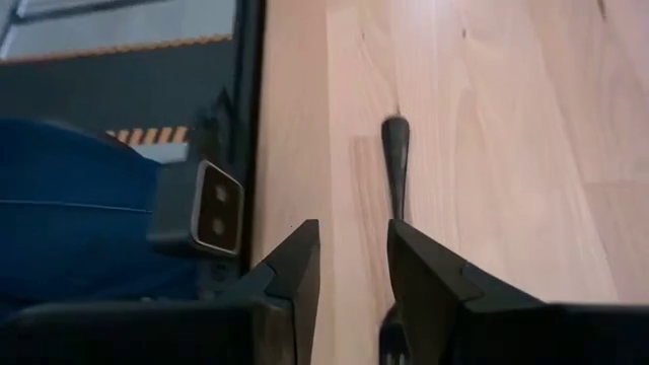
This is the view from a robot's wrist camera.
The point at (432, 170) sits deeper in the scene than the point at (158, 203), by 3.6 cm.
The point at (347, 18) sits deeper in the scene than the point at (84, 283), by 5.1 cm.
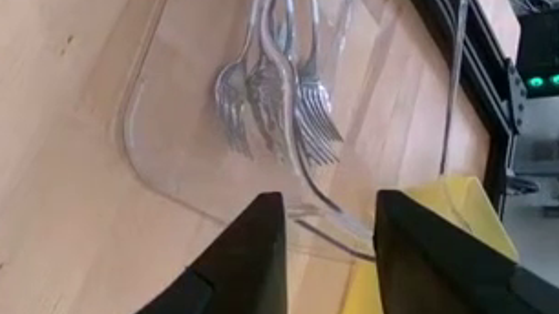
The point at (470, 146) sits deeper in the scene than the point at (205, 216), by 28.3 cm.
